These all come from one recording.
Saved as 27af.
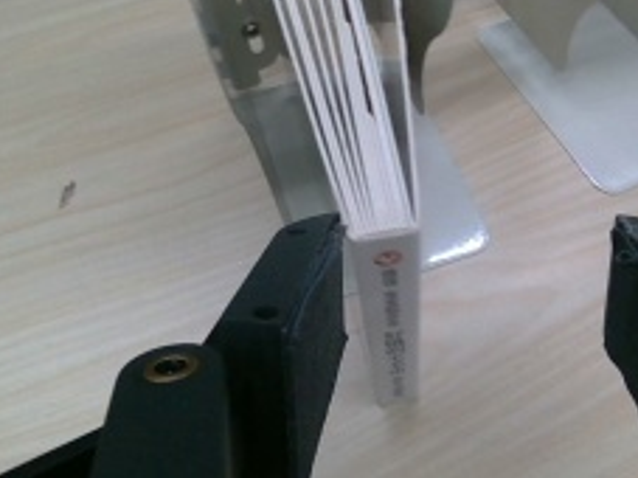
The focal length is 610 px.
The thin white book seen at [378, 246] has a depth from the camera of 13.6 cm.
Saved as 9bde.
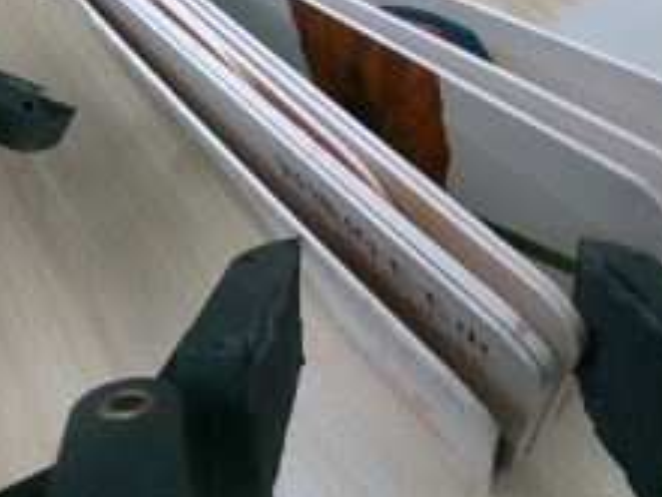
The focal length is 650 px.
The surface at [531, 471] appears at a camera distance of 19.4 cm.
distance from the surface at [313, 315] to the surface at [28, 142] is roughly 10.5 cm
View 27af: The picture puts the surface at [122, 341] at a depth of 27.0 cm.
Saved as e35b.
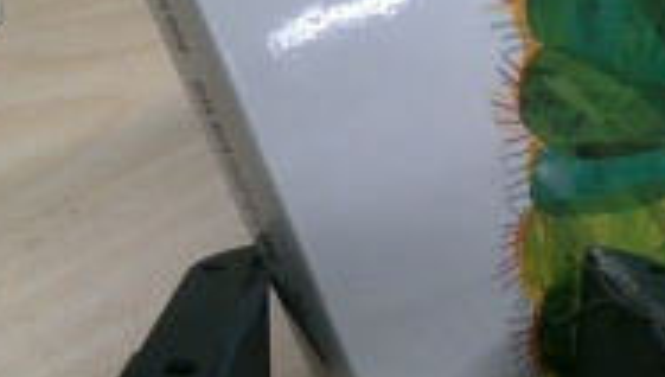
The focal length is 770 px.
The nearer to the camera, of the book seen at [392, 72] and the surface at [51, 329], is the book seen at [392, 72].
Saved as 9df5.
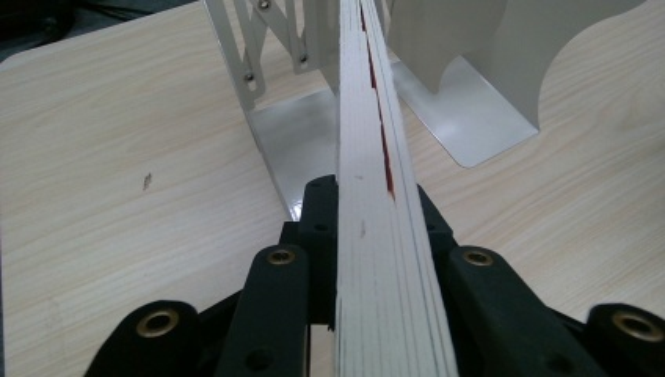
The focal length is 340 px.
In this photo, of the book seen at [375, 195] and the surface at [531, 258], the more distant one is the surface at [531, 258].
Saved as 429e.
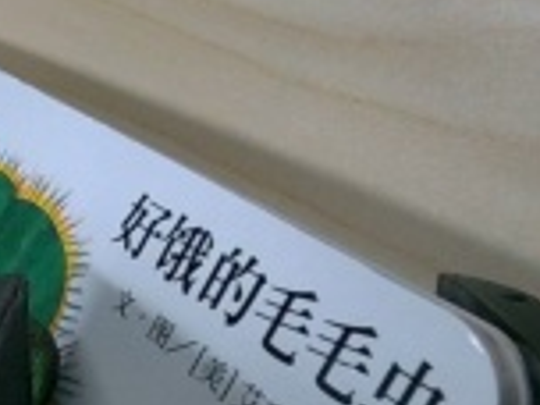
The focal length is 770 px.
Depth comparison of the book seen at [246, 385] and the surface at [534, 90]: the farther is the surface at [534, 90].
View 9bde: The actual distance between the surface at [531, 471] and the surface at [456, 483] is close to 2.3 cm.
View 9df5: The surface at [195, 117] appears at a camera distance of 31.1 cm.
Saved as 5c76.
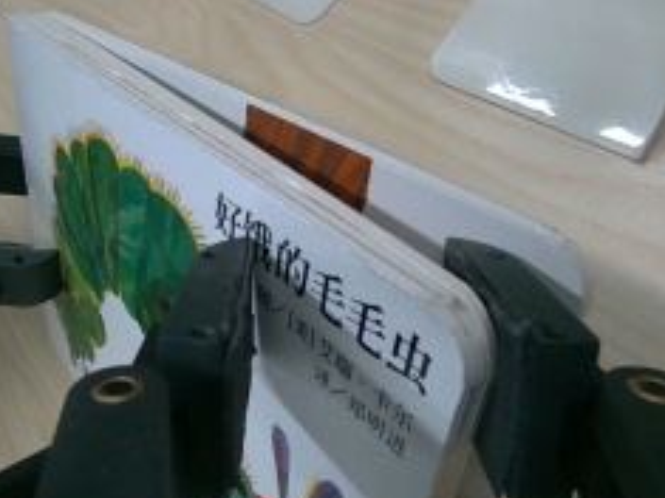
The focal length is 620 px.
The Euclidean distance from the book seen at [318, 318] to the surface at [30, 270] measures 13.2 cm.
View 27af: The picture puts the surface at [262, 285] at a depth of 8.4 cm.
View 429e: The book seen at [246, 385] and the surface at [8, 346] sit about 2.8 cm from each other.
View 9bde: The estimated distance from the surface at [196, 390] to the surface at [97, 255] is 20.7 cm.
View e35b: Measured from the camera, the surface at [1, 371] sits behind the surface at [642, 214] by 3.7 cm.
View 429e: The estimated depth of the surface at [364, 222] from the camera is 12.7 cm.
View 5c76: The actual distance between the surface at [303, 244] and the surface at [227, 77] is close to 20.4 cm.
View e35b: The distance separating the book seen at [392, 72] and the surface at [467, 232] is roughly 2.0 cm.
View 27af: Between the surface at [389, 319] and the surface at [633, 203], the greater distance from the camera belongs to the surface at [633, 203].
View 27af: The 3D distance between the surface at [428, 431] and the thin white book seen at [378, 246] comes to 12.4 cm.
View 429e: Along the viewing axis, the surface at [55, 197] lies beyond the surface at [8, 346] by 2.8 cm.
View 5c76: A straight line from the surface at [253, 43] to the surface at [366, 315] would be 22.2 cm long.
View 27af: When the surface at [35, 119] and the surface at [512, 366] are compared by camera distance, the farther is the surface at [35, 119].
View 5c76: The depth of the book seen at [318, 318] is 9.4 cm.
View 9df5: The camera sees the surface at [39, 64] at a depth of 34.6 cm.
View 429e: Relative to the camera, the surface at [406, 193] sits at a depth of 12.6 cm.
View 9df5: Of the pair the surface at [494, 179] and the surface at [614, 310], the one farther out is the surface at [494, 179].
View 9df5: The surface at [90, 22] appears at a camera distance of 130.4 cm.
